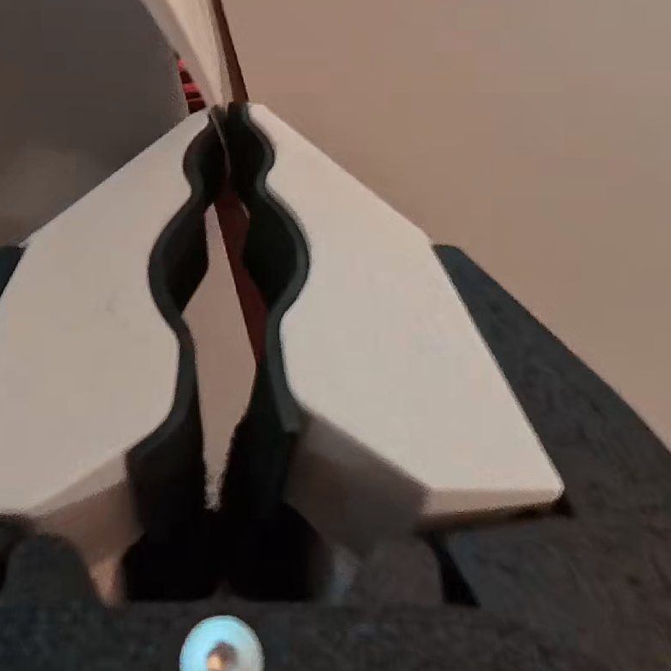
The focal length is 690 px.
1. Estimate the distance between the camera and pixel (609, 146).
Roughly 273 mm.
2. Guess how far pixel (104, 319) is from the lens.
Roughly 82 mm.
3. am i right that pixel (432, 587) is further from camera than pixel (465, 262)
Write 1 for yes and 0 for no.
0
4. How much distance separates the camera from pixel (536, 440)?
Roughly 77 mm.
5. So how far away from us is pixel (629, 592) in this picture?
Roughly 68 mm.
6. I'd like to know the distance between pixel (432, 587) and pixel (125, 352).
Roughly 40 mm.
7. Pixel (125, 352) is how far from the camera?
Roughly 79 mm.
